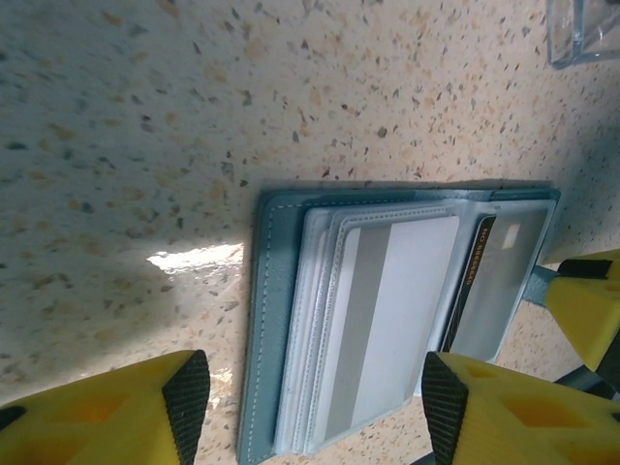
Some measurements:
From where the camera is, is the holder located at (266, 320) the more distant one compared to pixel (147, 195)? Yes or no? yes
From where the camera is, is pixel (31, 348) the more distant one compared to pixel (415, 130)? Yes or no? no
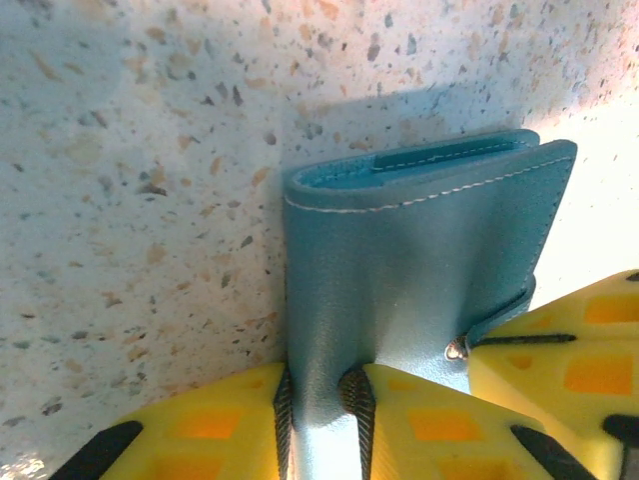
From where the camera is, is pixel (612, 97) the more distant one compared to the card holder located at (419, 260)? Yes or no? yes
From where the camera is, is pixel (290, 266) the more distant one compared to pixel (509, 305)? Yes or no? no
